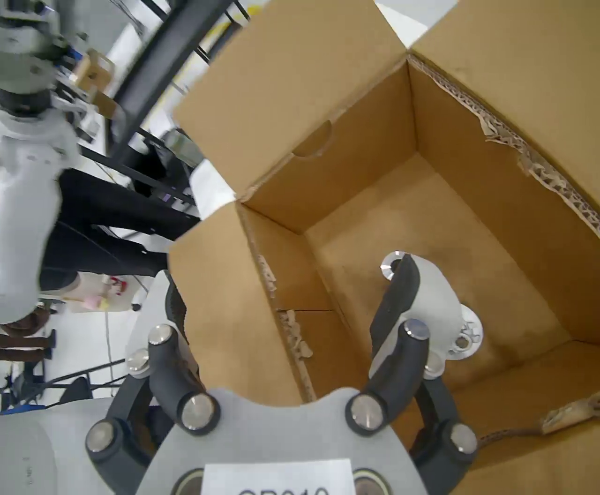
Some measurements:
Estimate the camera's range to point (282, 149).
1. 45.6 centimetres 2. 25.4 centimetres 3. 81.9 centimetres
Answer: 2.
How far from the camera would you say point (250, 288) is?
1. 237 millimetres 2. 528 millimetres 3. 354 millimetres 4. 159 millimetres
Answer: 1.
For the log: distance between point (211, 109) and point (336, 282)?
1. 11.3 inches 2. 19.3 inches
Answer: 1.
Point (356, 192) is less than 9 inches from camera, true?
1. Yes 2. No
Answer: 2.
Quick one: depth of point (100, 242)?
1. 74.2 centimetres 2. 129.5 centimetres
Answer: 1.
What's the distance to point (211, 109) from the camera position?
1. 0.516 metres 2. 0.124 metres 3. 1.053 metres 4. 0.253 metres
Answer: 4.
